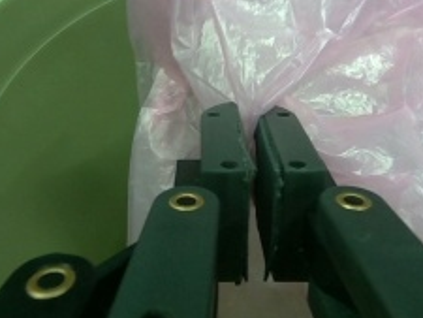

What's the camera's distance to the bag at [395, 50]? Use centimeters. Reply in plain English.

12.4 cm or so.

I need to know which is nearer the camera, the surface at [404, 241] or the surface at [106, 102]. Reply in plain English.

The surface at [404, 241].

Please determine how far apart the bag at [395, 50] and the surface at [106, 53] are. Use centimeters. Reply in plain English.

About 16.0 cm apart.

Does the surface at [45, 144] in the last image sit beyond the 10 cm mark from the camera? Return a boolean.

True

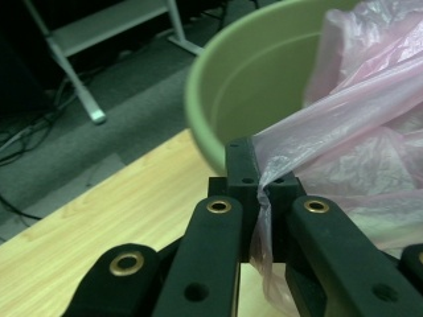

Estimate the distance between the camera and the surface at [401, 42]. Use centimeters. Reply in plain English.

Depth: 13.0 cm.

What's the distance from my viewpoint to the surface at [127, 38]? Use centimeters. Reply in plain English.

Looks like 204.5 cm.

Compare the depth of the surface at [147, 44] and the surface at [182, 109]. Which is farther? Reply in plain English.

My answer is the surface at [147, 44].

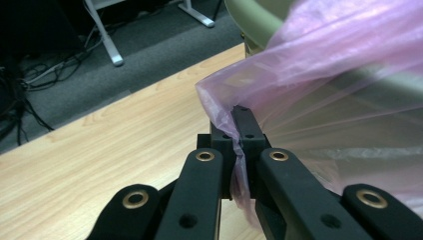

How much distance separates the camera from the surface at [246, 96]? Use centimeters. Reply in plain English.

It's about 11.0 cm away.

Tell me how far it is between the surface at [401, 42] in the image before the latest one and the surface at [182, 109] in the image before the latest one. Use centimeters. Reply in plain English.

146.4 cm

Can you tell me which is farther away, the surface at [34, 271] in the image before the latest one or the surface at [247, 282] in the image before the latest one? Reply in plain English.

Looks like the surface at [34, 271] in the image before the latest one.

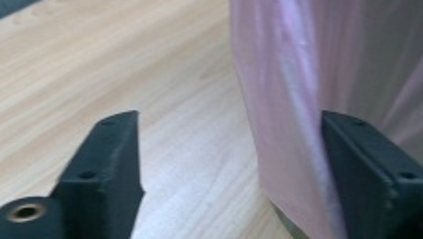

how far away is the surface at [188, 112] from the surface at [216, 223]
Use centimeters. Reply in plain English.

9.0 cm

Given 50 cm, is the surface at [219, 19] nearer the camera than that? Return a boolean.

True

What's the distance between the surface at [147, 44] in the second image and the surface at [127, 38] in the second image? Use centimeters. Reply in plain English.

It comes to 15.2 cm.

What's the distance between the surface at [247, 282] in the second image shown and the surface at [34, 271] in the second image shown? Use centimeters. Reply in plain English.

About 24.1 cm.

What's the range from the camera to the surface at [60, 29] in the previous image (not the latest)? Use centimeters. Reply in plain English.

That's 130.4 cm.

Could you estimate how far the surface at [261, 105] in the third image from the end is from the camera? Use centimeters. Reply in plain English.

That's 24.6 cm.

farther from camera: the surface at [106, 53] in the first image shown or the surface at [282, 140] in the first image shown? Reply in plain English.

The surface at [106, 53] in the first image shown is more distant.

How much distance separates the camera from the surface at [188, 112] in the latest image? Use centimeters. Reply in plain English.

Around 29.2 cm.

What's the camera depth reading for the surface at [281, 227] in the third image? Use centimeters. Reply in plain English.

Its depth is about 6.7 cm.

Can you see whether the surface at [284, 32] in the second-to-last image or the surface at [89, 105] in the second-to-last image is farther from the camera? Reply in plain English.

The surface at [89, 105] in the second-to-last image.

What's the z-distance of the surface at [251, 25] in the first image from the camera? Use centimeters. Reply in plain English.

Roughly 12.7 cm.

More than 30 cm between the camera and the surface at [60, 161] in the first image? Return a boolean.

False

